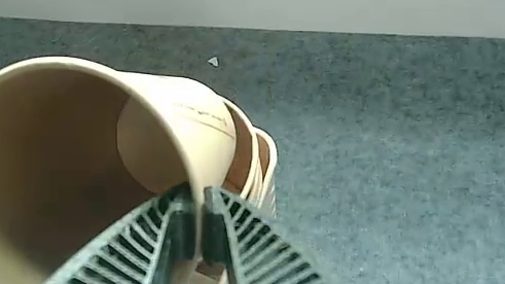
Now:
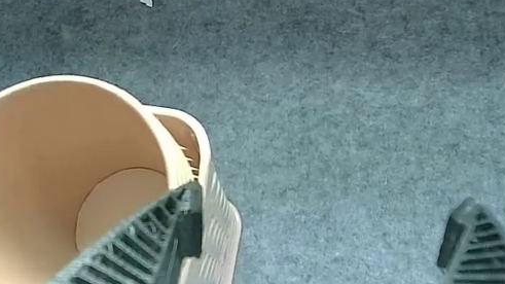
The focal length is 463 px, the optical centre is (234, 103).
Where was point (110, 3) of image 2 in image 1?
[183, 62]
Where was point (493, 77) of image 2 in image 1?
[497, 137]
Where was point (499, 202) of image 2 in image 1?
[502, 238]
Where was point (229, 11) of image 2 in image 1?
[279, 73]
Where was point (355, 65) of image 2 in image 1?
[380, 120]
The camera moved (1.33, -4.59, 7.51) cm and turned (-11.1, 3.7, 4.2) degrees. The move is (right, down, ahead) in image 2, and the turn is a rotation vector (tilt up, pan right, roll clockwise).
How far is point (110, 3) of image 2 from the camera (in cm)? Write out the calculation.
Match in image 1: (183, 62)
Lens distortion: small
With the camera's turn undone = (183, 62) rotated by (11.1, -3.7, -4.2) degrees = (144, -27)
Parallax in x = 144 - 110 = 34 px
Pixels from centre = 144 - 234 = -90 px
Depth = (focal length * move right - pixels from centre * move ahead) / parallax = (463 * 1.33 - (-90) * 7.51) / 34 = (615.79 - (-675.9)) / 34 = 1291.69 / 34 = 38.0 cm
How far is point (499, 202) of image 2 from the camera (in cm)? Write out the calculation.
Match in image 1: (502, 238)
Lens distortion: small
With the camera's turn undone = (502, 238) rotated by (11.1, -3.7, -4.2) degrees = (461, 125)
Parallax in y = 125 - 202 = -77 px
Pixels from centre = 125 - 103 = 22 px
Depth = (focal length * move down - pixels from centre * move ahead) / parallax = (463 * (-4.59) - 22 * 7.51) / (-77) = (-2125.17 - 165.22) / (-77) = -2290.39 / (-77) = 29.7 cm
